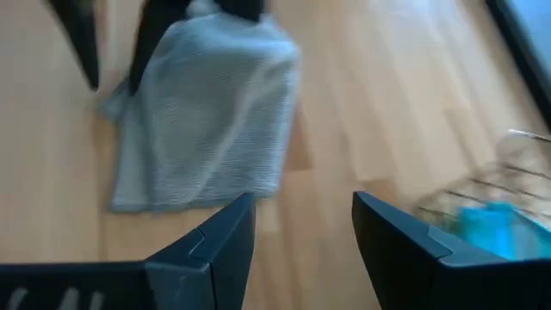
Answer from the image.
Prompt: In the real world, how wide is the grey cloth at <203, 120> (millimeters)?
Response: approximately 168 mm

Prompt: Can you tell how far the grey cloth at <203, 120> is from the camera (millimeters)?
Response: approximately 250 mm

